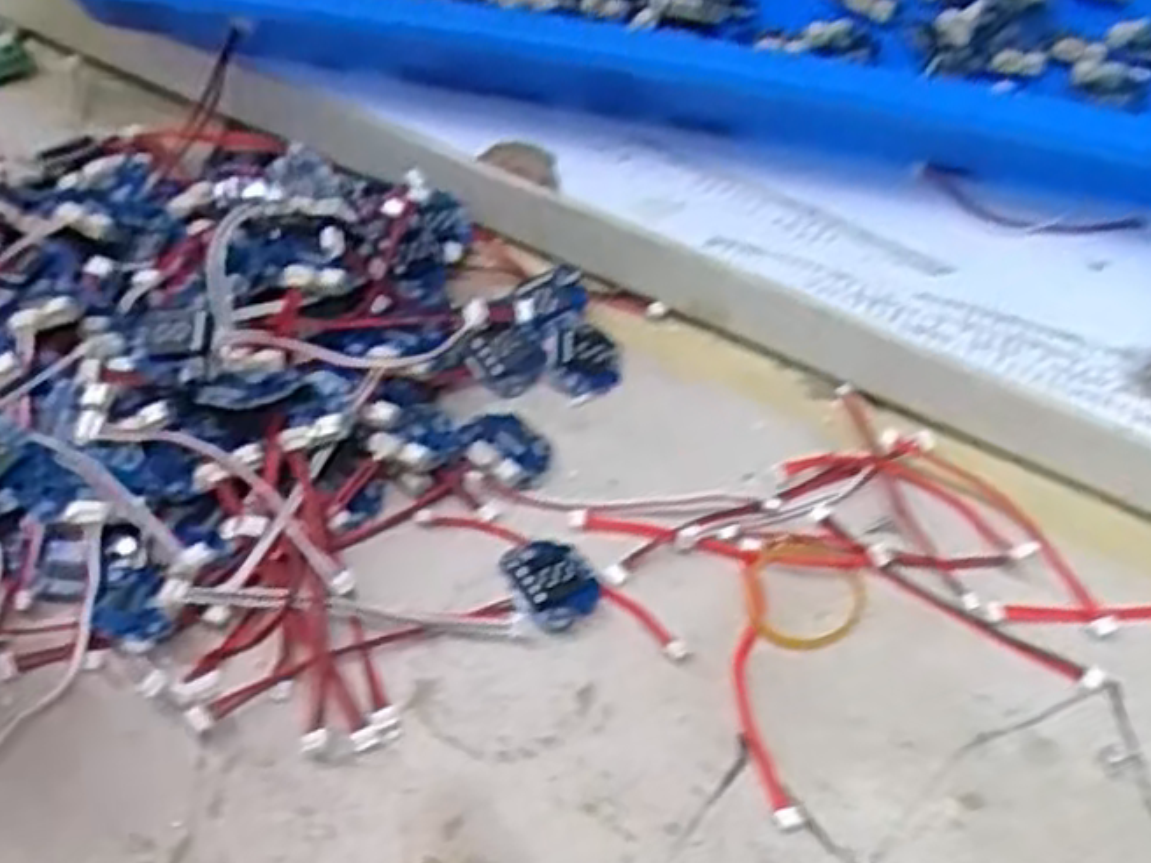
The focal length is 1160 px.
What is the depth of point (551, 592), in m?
0.310
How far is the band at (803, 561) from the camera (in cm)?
31.6
